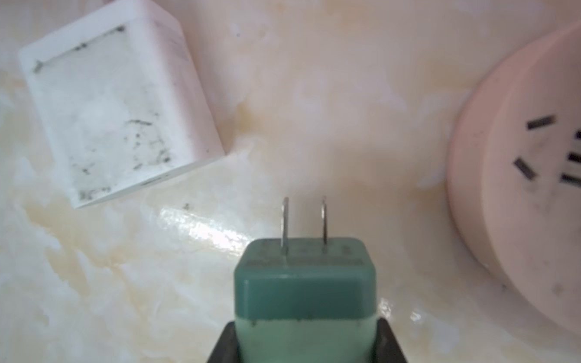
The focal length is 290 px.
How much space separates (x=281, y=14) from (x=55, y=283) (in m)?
0.163

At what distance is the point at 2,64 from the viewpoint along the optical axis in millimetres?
143

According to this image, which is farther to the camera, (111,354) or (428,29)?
(111,354)

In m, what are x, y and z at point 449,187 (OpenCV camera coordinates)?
(0.064, 0.002, 0.114)

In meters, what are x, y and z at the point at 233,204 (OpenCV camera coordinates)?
(-0.025, 0.009, 0.133)

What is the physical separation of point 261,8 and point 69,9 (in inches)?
3.49

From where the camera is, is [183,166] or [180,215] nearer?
[183,166]

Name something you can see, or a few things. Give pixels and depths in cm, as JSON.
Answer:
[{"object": "mint green plug", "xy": [303, 305], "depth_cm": 7.5}, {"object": "pink power strip", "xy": [557, 236], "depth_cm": 8.8}]

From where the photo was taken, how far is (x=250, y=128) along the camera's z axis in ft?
0.418

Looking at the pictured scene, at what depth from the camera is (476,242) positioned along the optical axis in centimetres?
10.5

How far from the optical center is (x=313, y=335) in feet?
0.251

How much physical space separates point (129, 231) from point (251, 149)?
0.231 ft

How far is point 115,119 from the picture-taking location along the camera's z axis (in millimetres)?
103

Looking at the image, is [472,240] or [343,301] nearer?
[343,301]

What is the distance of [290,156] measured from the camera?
0.126 m

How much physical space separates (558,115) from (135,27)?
0.136m

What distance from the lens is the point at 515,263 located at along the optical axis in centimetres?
9.1

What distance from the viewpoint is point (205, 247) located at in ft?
0.451
